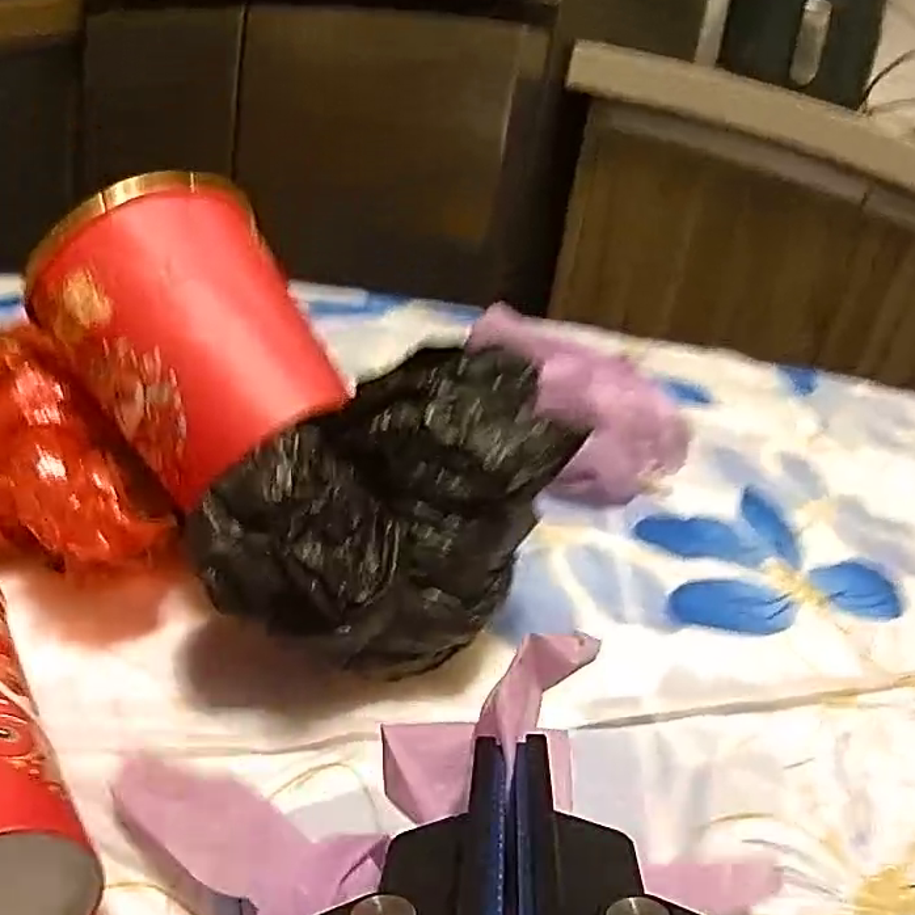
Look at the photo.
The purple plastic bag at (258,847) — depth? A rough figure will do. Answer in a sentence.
I'd say 14 centimetres.
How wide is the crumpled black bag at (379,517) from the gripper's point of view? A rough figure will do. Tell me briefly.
roughly 8 centimetres
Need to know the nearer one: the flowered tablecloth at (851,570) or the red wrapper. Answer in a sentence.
It looks like the red wrapper is nearer.
